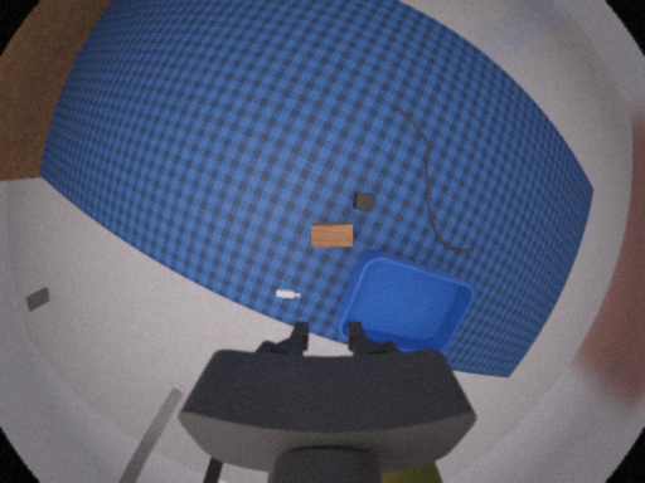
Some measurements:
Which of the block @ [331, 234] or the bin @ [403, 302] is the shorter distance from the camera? the block
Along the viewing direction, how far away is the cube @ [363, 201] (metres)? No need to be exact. 0.37 metres
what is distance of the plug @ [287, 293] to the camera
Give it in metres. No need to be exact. 0.42 metres
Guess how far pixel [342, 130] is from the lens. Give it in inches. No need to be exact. 14 inches
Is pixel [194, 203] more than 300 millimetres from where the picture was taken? yes
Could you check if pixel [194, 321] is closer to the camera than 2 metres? yes
